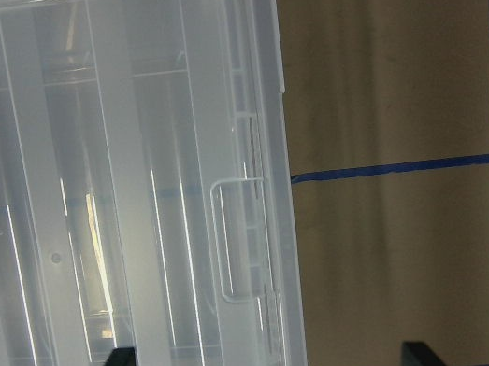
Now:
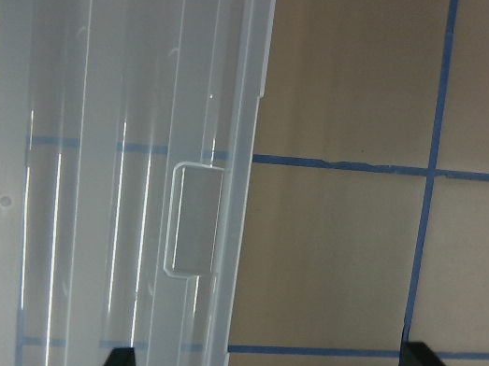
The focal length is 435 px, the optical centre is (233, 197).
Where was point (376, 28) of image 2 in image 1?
out of view
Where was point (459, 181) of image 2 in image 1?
out of view
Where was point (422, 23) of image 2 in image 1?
out of view
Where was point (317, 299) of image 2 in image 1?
out of view
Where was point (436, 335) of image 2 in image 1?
out of view
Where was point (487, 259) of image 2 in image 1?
out of view
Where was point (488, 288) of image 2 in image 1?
out of view
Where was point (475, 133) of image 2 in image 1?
out of view
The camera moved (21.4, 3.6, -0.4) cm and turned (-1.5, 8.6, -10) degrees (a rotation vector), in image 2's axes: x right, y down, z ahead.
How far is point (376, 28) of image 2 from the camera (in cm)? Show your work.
In image 1: out of view, so can't triangulate
Depth ≈ 49.0 cm
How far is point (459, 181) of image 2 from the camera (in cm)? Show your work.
In image 1: out of view, so can't triangulate
Depth ≈ 52.9 cm
